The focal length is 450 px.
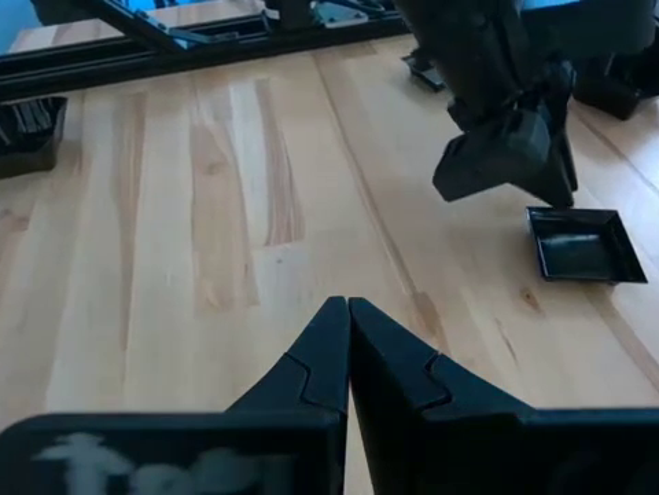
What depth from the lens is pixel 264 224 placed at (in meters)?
0.344

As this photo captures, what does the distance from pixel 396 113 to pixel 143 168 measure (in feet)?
0.781

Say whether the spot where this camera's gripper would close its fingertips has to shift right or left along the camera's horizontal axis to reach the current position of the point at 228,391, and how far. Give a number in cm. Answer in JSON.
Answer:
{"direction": "left", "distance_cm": 6.6}

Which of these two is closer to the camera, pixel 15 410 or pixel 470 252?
pixel 15 410

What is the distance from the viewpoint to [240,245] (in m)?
0.331

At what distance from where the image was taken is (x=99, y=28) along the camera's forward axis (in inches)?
22.10

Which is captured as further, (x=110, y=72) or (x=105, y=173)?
(x=110, y=72)

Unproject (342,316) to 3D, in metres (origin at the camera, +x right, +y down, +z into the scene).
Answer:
(0.003, 0.014, 0.092)

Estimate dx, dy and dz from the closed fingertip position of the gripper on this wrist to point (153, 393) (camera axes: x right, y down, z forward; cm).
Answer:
(-11.1, 6.8, 15.1)

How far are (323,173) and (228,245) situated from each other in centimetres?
10.2

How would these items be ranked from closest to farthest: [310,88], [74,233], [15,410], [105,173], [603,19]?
[603,19], [15,410], [74,233], [105,173], [310,88]

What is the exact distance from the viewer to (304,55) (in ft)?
1.670

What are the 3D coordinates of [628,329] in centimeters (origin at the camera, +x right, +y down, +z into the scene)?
(18.1, 5.0, 27.6)

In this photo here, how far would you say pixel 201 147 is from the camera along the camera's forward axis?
408 mm

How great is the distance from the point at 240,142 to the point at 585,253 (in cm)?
29.2

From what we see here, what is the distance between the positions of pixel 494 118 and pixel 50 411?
30.6 centimetres

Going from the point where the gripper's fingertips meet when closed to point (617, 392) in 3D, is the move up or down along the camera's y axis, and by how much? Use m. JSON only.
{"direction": "down", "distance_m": 0.062}

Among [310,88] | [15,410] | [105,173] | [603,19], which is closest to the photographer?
[603,19]

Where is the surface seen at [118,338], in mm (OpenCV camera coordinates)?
(-136, 59, 284)

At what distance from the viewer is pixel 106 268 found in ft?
1.054

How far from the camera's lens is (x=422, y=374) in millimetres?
69

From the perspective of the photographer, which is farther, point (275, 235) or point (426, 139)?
point (426, 139)

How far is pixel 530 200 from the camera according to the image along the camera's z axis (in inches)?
13.69

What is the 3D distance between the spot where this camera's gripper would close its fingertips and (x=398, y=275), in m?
0.203

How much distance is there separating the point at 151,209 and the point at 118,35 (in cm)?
30.7

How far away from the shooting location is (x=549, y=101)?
0.258 meters

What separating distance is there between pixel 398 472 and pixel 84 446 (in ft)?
0.160
